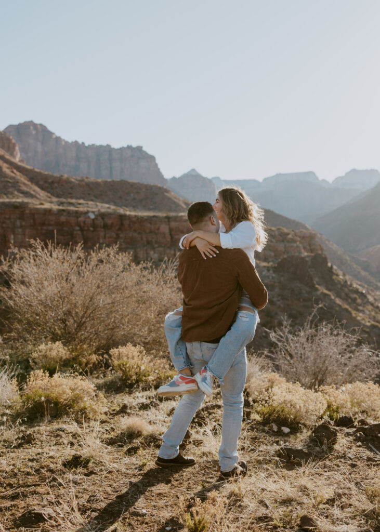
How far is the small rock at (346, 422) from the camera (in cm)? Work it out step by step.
Edges: (335, 420), (354, 423)
Real size ~ 19.7 cm
Size in pixels = sqrt((354 - 335)**2 + (423 - 420)**2) = 19 px
Focal length ~ 360 px
Depth = focal length * real size / size in pixels = 360 * 19.7 / 19 = 373.3 cm
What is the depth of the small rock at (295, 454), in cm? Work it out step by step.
Edges: (275, 452), (311, 457)
Real size ~ 30.2 cm
Size in pixels = sqrt((311 - 275)**2 + (457 - 452)**2) = 36 px
Depth = focal length * real size / size in pixels = 360 * 30.2 / 36 = 302.0 cm
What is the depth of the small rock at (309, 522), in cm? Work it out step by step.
Edges: (299, 524), (316, 524)
Real size ~ 10.3 cm
Size in pixels = 316 - 299 = 17 px
Depth = focal length * real size / size in pixels = 360 * 10.3 / 17 = 218.1 cm
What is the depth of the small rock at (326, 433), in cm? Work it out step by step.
Edges: (311, 434), (337, 434)
Real size ~ 23.1 cm
Size in pixels = 337 - 311 = 26 px
Depth = focal length * real size / size in pixels = 360 * 23.1 / 26 = 319.8 cm
